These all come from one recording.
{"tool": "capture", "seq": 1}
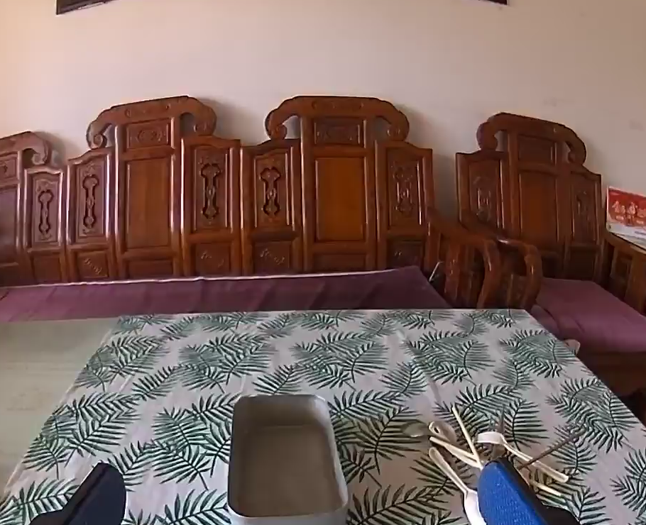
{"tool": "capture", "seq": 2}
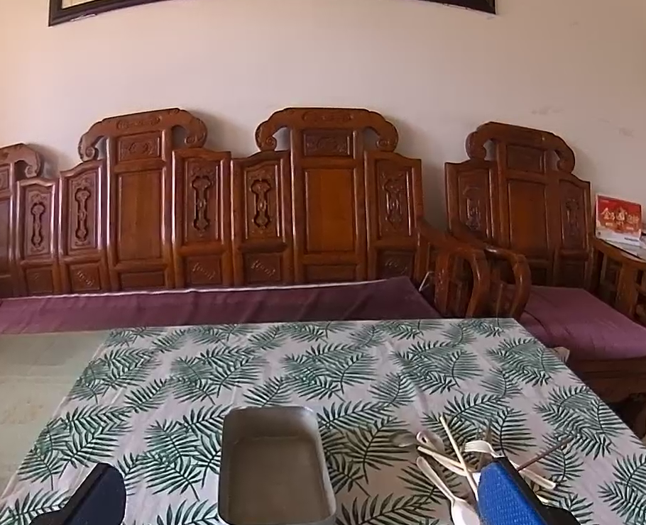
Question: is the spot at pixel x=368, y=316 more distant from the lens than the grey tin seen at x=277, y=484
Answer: Yes.

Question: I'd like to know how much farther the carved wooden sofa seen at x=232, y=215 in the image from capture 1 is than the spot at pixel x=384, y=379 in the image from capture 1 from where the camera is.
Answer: 2.8 ft.

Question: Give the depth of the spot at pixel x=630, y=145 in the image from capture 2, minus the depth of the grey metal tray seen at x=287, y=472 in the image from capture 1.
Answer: 3.9 ft.

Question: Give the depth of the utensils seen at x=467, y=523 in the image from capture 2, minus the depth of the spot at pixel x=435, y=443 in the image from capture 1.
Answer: -0.5 ft.

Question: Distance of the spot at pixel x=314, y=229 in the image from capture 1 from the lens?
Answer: 5.2 ft.

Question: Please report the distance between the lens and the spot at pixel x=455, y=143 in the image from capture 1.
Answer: 5.4 ft.

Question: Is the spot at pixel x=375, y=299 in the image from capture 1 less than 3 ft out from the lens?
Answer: No.

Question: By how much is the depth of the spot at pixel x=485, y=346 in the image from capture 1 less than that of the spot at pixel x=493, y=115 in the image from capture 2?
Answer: 2.7 ft.

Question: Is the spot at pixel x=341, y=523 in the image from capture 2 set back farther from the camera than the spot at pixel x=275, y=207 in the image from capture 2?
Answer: No.

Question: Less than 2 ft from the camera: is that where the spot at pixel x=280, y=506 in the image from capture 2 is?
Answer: Yes.

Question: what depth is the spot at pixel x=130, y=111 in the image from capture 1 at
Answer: 4.9 ft.

